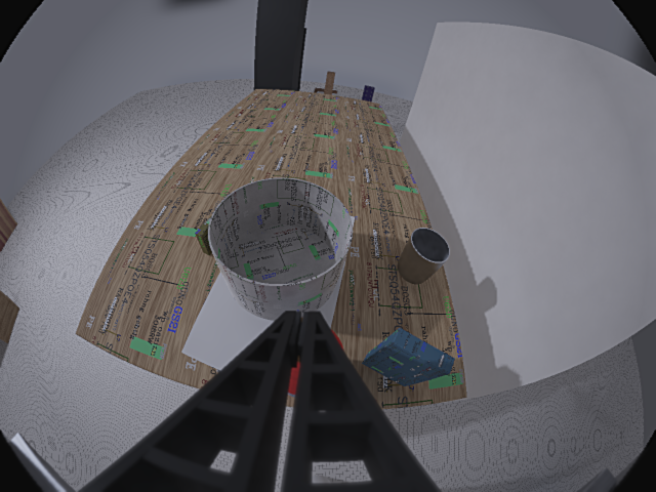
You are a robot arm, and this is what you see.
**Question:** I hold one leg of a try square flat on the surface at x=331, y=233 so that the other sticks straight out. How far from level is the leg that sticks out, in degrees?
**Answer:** roughly 0°

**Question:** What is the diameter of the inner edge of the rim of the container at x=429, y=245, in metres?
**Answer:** roughly 0.073m

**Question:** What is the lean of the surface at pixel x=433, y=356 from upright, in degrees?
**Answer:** roughly 89°

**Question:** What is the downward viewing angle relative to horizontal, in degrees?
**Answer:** roughly 51°

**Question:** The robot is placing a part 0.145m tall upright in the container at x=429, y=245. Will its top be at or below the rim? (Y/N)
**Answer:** N

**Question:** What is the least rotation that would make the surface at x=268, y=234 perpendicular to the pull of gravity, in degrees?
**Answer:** roughly 0°

